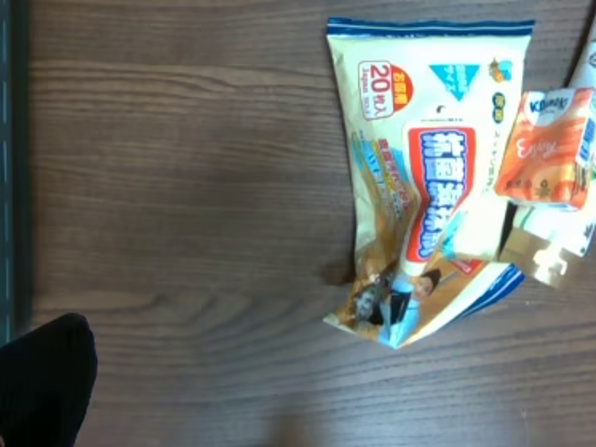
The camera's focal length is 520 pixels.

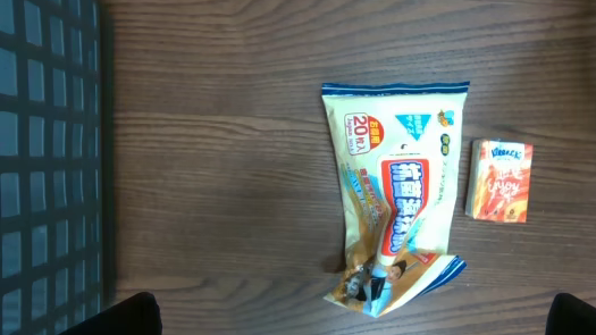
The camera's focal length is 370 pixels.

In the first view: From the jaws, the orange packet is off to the right as seen in the photo.
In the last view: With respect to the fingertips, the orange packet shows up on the right side of the frame.
